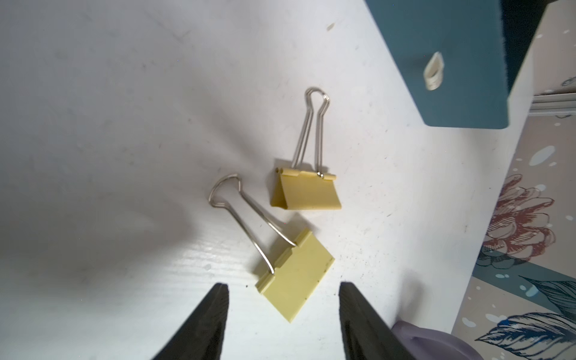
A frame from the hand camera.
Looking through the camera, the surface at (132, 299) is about 10 cm away.
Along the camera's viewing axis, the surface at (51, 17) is 7 cm out.
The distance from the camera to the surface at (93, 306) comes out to 9 cm.
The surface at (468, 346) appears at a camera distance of 22 cm.
